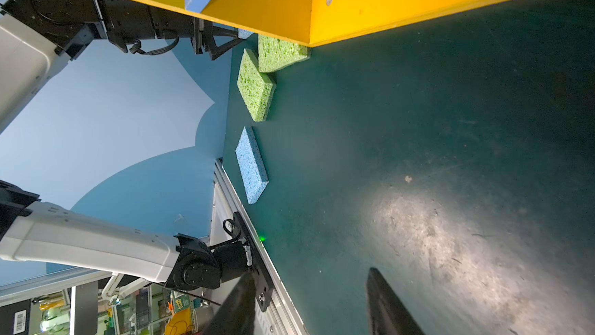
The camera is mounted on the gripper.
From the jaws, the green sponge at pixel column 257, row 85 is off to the left as seen in the photo.
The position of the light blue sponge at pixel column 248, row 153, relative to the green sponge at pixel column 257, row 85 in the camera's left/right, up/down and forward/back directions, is 32 mm to the left, 105 mm down and 66 mm forward.
